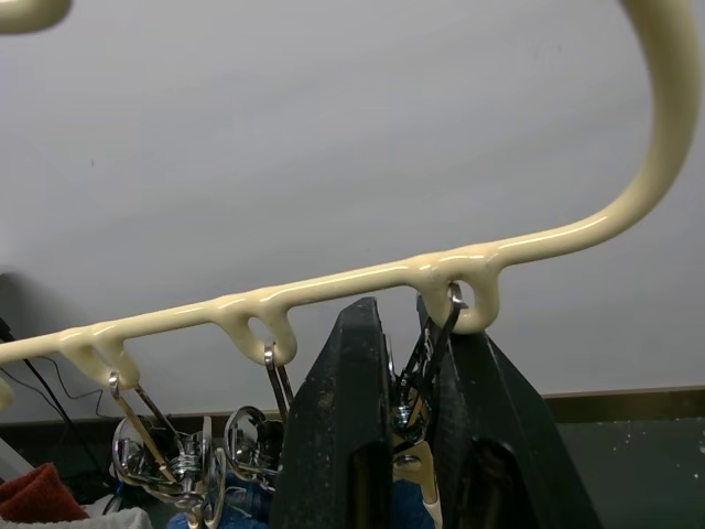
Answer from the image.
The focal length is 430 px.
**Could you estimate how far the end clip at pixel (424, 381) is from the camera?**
About 7.9 cm.

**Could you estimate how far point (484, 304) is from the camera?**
About 7.7 cm.

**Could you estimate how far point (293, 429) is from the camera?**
About 6.4 cm.

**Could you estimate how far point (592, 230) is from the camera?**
About 7.2 cm.

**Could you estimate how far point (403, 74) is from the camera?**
About 61.6 cm.

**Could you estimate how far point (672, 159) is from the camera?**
About 7.0 cm.

